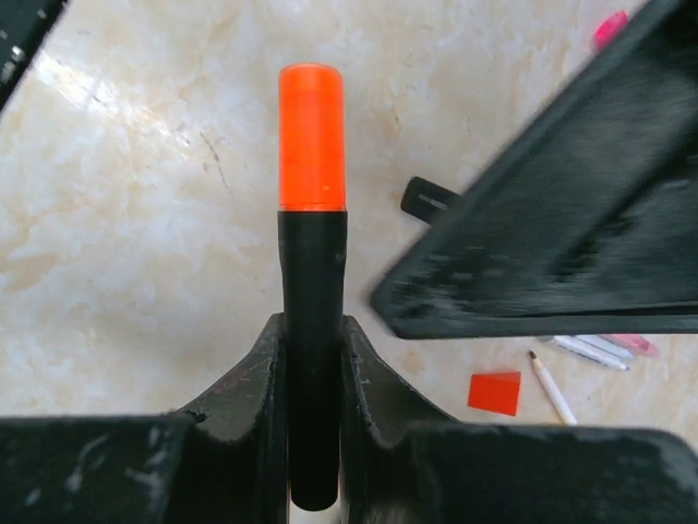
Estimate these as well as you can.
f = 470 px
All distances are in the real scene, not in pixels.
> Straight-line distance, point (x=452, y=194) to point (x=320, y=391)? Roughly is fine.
roughly 23 cm
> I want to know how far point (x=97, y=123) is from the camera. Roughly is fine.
roughly 23 cm
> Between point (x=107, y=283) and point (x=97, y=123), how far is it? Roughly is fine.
roughly 8 cm
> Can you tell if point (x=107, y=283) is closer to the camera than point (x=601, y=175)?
no
